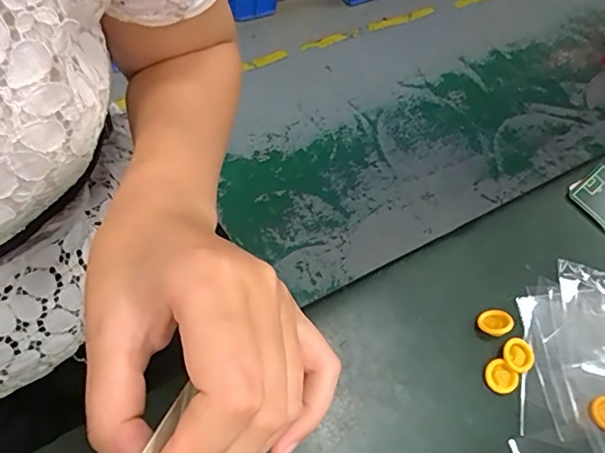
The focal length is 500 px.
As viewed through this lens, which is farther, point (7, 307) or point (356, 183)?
point (356, 183)

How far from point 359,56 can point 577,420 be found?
4.602 ft

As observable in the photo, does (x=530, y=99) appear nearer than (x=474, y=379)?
No

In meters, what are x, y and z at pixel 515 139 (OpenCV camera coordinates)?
(0.634, -0.259, 1.491)

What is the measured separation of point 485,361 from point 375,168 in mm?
1049

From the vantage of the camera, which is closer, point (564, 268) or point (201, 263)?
point (201, 263)

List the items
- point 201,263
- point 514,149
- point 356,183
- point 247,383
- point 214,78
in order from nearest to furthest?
point 247,383
point 201,263
point 214,78
point 356,183
point 514,149

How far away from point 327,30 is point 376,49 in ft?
0.536

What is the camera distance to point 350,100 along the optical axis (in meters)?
1.439

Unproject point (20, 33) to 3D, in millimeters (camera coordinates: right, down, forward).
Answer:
(-116, -79, 206)

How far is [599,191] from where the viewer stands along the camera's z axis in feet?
1.281

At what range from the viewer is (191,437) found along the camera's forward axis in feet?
0.479

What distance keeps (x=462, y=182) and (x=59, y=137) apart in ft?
4.096

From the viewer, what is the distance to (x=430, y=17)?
171.0 cm

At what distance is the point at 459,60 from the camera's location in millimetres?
1625

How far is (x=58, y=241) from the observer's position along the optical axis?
1.175ft

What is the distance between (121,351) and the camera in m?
0.179

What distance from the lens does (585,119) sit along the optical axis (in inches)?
63.16

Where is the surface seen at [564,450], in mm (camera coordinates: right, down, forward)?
(153, 131, 294)

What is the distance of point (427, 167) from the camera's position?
1369 mm

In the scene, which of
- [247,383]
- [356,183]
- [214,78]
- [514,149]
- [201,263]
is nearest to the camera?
[247,383]

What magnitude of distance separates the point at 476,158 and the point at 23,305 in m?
1.306

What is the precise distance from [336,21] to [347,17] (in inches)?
1.56
